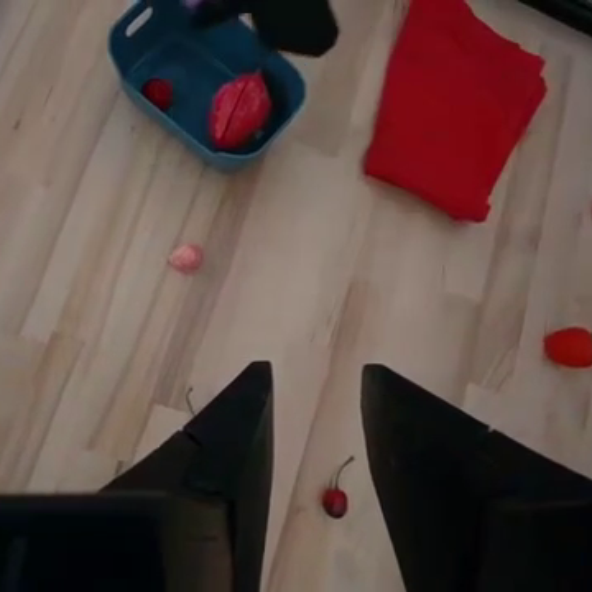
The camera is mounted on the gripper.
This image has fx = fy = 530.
Question: With a barrier placed midway between the pink-red oval toy fruit @ <240, 109> and the cherry @ <336, 500>, which side of it in the image, right or left, would the arm reach to grab the cherry @ <336, 500>?
A: right
B: left
Answer: A

Question: Taking horizontal pixel position as a number rising toward the right, does the pink-red oval toy fruit @ <240, 109> score higher than the cherry @ <336, 500>?
A: yes
B: no
Answer: B

Question: Which of the pink-red oval toy fruit @ <240, 109> or the cherry @ <336, 500> survives longer if the picture is cropped downward from its top?
A: the pink-red oval toy fruit
B: the cherry
Answer: B

